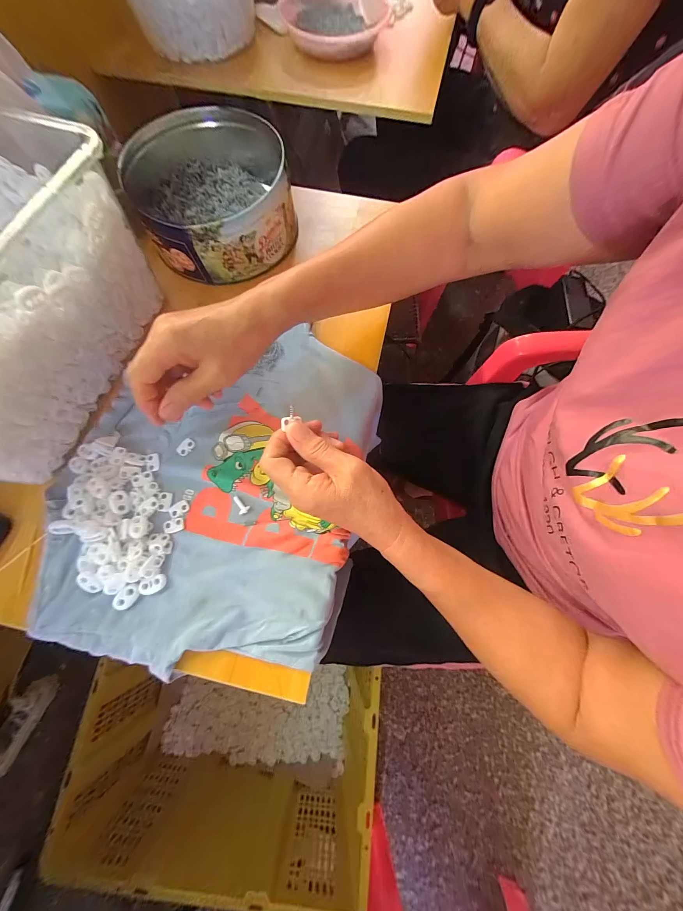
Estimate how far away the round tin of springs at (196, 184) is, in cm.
36.7
